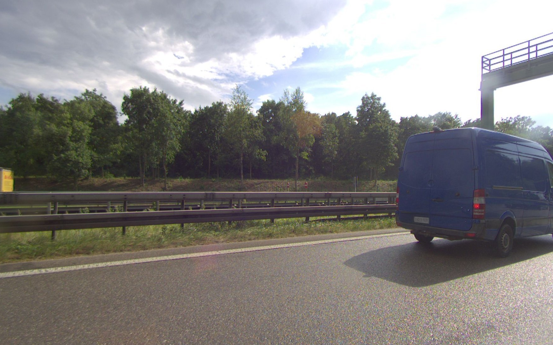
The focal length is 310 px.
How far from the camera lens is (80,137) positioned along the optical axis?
43556 millimetres

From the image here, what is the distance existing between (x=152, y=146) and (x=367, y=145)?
36367 millimetres

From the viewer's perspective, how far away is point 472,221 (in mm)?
5934

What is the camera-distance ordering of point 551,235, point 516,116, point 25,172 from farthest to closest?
point 516,116, point 25,172, point 551,235

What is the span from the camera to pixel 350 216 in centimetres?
1062

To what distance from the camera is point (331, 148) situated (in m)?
66.6

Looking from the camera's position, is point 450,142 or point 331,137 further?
point 331,137

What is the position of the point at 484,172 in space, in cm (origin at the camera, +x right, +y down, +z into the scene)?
(418, -1, 632)

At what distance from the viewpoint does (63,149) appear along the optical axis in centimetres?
3956

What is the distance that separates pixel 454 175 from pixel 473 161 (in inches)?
18.1

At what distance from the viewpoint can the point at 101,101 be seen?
170 ft

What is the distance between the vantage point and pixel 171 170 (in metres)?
71.7

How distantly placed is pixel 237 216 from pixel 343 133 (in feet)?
211

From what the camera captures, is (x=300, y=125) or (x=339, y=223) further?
(x=300, y=125)

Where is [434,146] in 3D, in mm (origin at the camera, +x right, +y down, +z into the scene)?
(3220, -500, 6394)

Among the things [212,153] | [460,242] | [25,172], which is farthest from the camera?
[212,153]

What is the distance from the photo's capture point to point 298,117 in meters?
51.2

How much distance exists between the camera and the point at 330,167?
6714 cm

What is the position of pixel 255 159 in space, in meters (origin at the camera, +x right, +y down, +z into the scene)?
(-4.36, -2.56, 62.85)

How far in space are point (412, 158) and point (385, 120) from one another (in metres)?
63.8

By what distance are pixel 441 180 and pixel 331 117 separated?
243 ft

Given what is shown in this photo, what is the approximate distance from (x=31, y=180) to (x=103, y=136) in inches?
503

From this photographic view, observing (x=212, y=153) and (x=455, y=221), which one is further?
(x=212, y=153)
